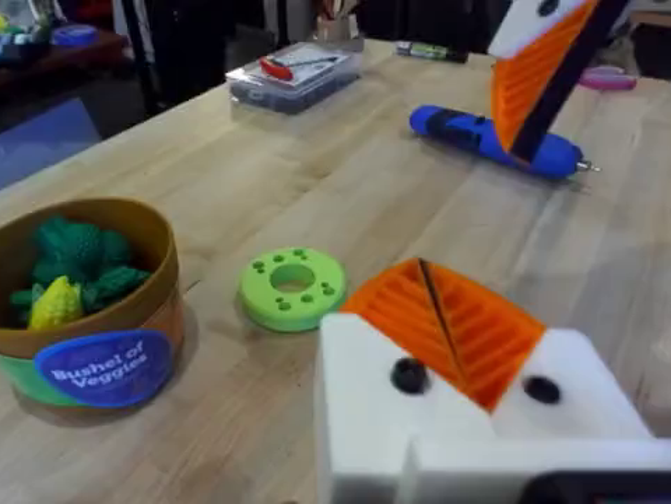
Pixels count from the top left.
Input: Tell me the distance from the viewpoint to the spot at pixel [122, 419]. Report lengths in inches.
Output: 13.1 inches
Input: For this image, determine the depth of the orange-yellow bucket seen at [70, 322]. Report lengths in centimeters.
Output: 28.1 centimeters
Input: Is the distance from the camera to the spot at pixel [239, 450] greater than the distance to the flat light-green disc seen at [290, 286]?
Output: No
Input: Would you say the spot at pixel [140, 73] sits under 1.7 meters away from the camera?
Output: No
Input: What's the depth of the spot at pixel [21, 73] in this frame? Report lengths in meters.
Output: 1.249 meters
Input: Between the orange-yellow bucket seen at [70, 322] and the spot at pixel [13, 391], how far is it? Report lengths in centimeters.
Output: 11.9 centimeters
